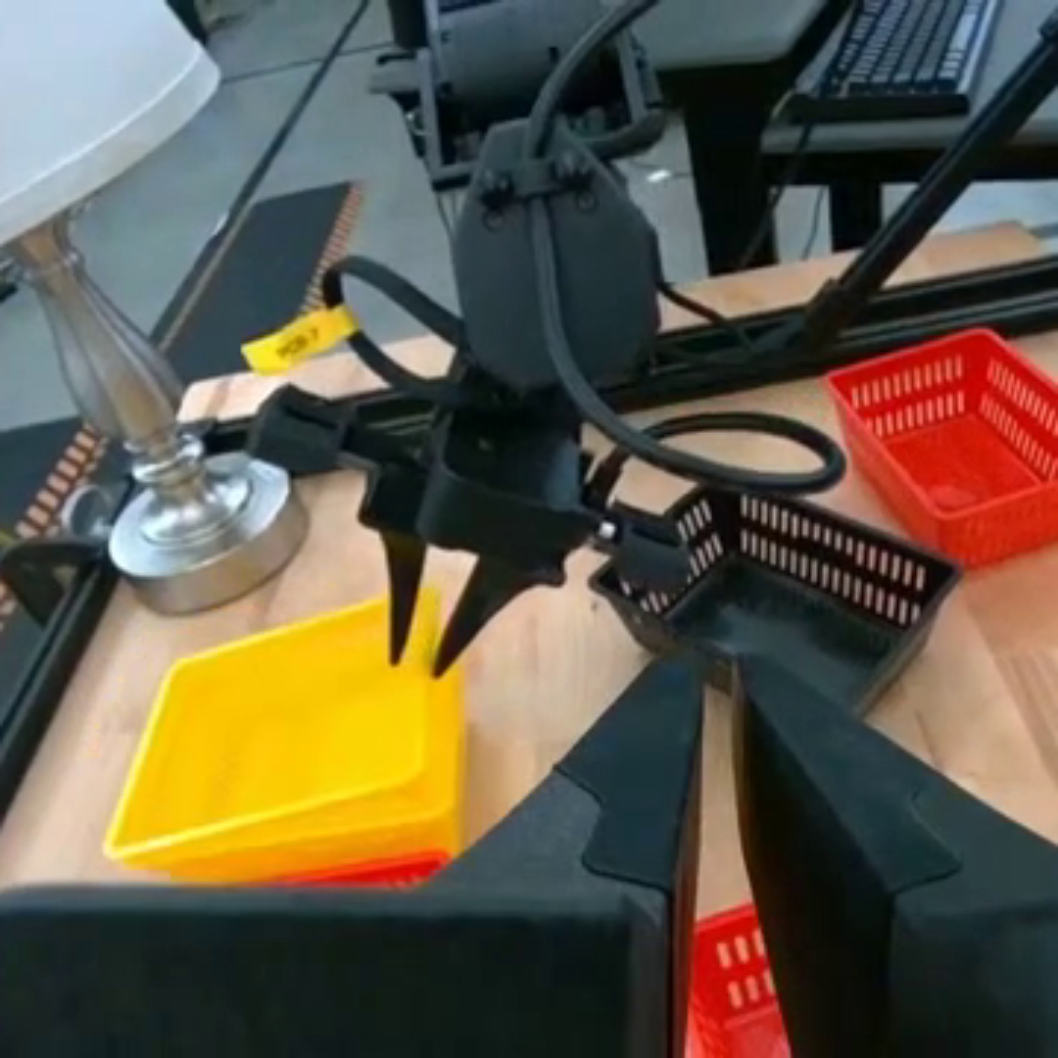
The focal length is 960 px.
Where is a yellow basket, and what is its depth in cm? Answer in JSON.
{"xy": [327, 803], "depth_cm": 38.9}
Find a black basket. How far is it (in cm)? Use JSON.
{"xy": [809, 592], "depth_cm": 52.7}
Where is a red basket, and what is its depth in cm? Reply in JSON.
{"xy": [985, 456], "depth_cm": 58.5}
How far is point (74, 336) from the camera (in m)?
0.537
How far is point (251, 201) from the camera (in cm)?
366.3
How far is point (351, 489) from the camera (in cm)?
69.0
